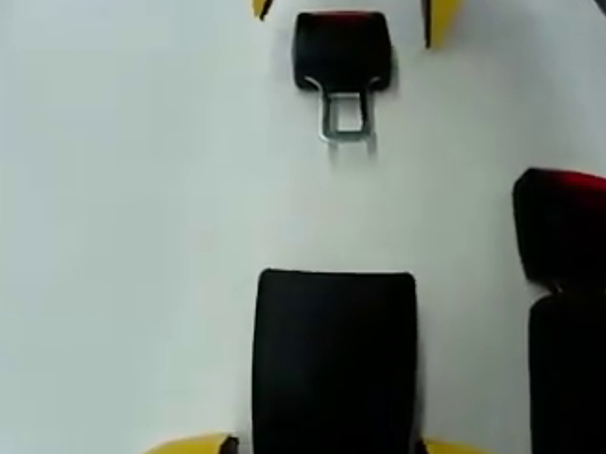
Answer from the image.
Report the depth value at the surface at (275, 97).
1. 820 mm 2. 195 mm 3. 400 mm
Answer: 2
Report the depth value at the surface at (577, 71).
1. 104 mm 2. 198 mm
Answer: 2
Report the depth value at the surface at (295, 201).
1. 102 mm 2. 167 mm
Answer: 2
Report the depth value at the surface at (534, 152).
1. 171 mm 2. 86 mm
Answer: 1
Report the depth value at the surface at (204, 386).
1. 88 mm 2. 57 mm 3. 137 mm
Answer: 3
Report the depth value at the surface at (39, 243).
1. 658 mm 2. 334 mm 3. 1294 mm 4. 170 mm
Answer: 4
